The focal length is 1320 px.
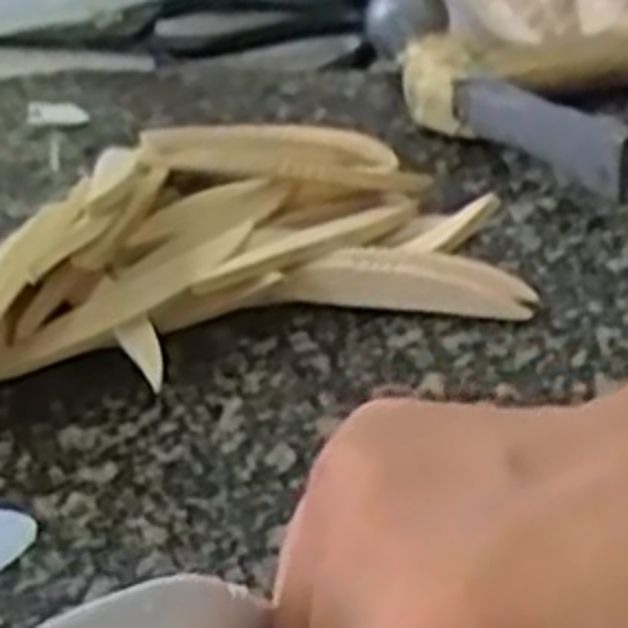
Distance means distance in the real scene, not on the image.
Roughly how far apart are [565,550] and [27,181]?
0.305 meters

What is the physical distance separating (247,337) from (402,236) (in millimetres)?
54

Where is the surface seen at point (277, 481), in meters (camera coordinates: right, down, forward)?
(-0.009, 0.040, 0.310)

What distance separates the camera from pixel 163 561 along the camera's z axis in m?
0.294

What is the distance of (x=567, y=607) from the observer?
15.9 centimetres

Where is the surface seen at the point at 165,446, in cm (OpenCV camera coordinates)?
(-3.6, 3.3, 32.3)

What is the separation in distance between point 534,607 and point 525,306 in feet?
0.654

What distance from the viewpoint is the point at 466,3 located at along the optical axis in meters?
0.505

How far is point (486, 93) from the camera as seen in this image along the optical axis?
41.0 centimetres

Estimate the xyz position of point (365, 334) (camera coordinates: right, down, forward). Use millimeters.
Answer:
(14, 6, 352)

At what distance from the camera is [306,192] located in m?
0.380

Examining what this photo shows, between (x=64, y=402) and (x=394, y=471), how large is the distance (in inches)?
6.64

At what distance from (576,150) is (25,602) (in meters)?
0.203

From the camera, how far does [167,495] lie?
0.310 m

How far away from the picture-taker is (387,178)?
1.268 ft

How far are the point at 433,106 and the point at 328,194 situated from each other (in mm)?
61

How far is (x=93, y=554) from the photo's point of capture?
296 millimetres

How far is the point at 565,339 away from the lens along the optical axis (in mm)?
346
